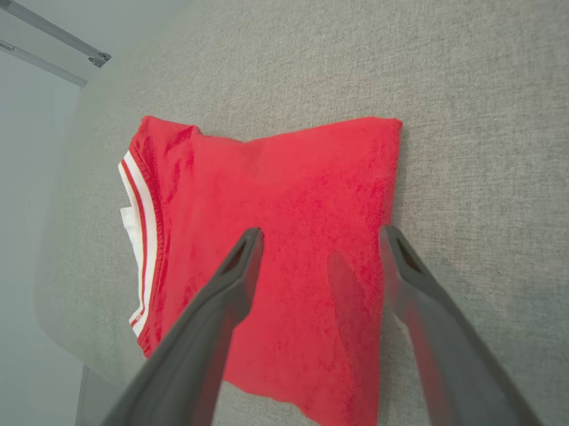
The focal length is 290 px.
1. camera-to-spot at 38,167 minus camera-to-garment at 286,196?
The spot at 38,167 is 64.2 cm farther back.
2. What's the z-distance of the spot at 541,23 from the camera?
I'd say 12.5 cm.
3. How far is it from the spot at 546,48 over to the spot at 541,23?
That's roughly 1.5 cm.
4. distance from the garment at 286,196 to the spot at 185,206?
Straight line: 8.8 cm.
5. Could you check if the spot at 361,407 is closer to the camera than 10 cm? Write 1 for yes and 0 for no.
0
